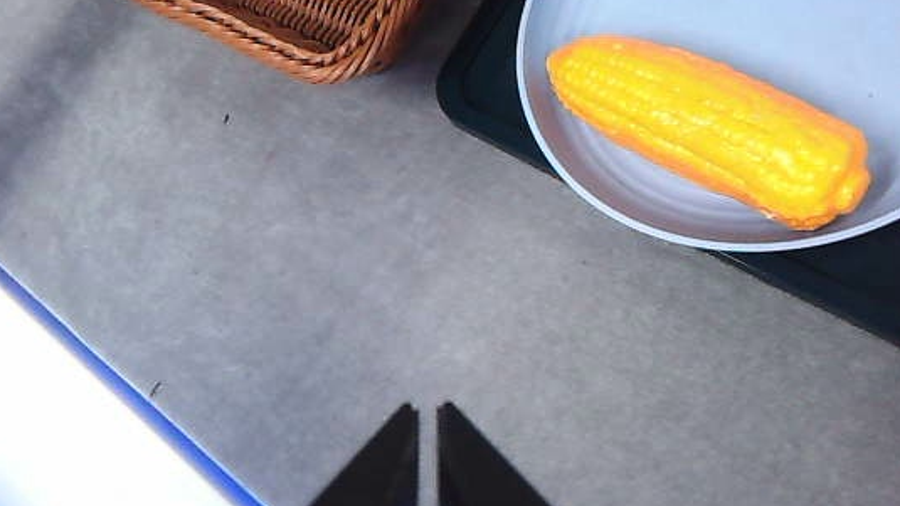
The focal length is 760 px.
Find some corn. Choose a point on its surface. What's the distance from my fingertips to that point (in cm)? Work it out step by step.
Where the fingertips would meet: pixel (429, 425), depth: about 12.3 cm
Corn: pixel (710, 123), depth: about 28.9 cm
Ahead = object depth - fingertip depth = 28.9 - 12.3 = 16.6 cm
Right of the fingertips: about 10.8 cm
Down from the fingertips: about -7.5 cm
Total distance = sqrt(ahead^2 + right^2 + down^2) = sqrt(16.6^2 + 10.8^2 + (-7.5)^2) = 21.2 cm
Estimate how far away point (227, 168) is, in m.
0.436
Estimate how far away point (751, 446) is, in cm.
29.4
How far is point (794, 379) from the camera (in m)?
0.296
